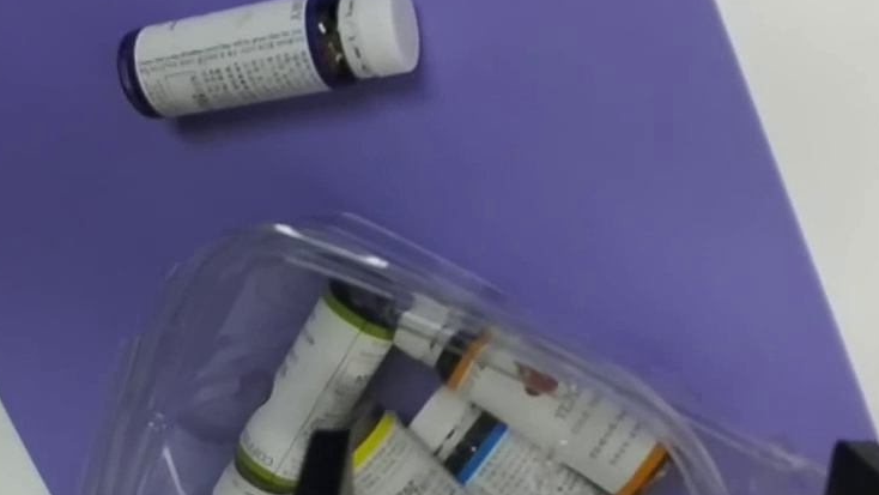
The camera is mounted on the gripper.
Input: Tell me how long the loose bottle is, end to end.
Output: 3.2 inches
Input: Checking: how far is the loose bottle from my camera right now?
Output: 8.7 inches
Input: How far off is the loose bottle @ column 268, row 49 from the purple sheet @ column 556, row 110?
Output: 3.0 inches
